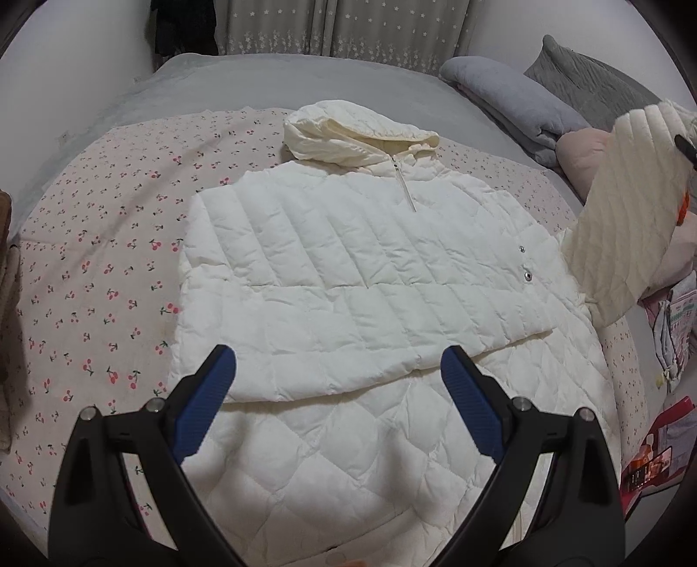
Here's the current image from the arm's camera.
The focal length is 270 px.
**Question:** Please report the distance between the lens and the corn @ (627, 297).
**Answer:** I don't see any corn in this image.

**Question:** Find a white quilted hooded jacket and give the pixel.
**Answer:** (349, 279)

